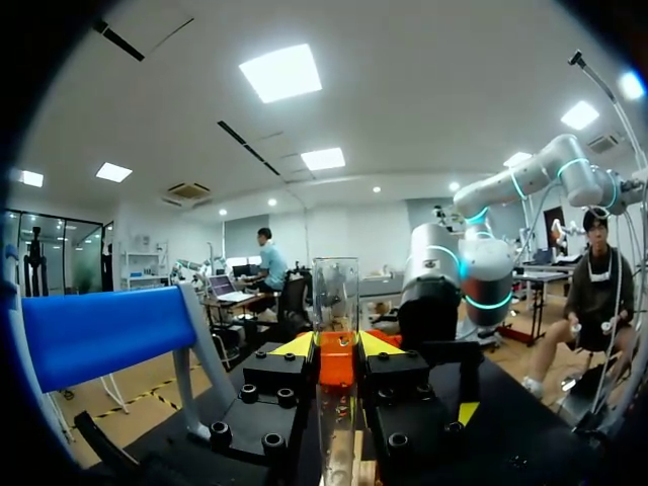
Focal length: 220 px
Input: I need the actual distance from the point at (x=356, y=252) to the point at (x=464, y=127), not the on-screen one. Measure in meters.
Output: around 3.74 m
Input: What's the front-to-back distance from the point at (x=363, y=140) to the point at (x=410, y=167), relative to the camera in meters?
Output: around 0.93 m
Input: Give me the range from the camera to the point at (x=356, y=252). Measure in meters.
Output: around 5.25 m
Input: How far apart are the point at (x=363, y=140) and the point at (x=264, y=109) in real space, point to point in meters?
Output: around 1.41 m
Input: the depth at the point at (x=190, y=203) in meters?
Output: around 3.95 m
